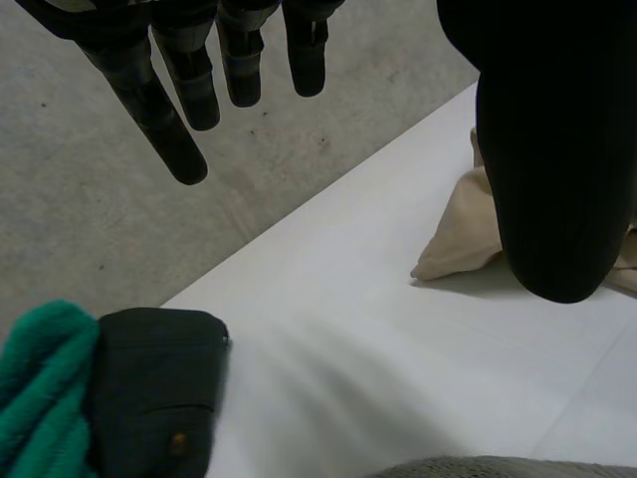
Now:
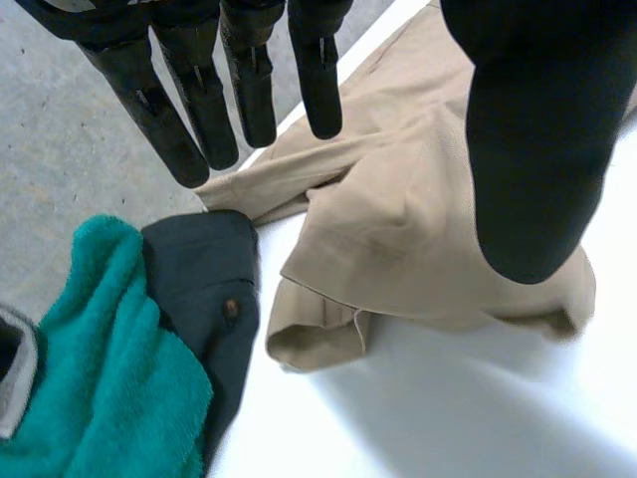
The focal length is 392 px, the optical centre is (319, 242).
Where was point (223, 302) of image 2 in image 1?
[170, 435]
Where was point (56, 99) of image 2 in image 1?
[62, 155]
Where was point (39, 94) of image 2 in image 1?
[46, 147]
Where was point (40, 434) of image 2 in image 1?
out of view
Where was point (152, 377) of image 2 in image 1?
out of view
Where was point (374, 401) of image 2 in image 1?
out of view
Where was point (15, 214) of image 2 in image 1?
out of view
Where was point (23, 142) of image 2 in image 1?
[13, 191]
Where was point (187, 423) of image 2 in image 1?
out of view
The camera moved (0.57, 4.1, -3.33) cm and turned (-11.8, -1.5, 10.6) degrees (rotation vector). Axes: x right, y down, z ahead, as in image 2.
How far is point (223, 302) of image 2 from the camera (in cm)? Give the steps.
Match in image 1: (170, 435)
Lens distortion: small
Corrected for the turn = (170, 435) rotated by (11.8, 1.5, -10.6) degrees = (220, 362)
Parallax in y = 362 - 302 = 60 px
Pixels from centre = 362 - 242 = 120 px
Depth = (focal length · move down - pixels from centre · move ahead) / parallax = (392 · 4.1 - 120 · (-3.33)) / 60 = (1607.2 - (-399.6)) / 60 = 2006.8 / 60 = 33.4 cm
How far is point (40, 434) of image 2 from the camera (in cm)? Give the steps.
Match in image 1: out of view, so can't triangulate
Depth by eye ≈ 24.6 cm
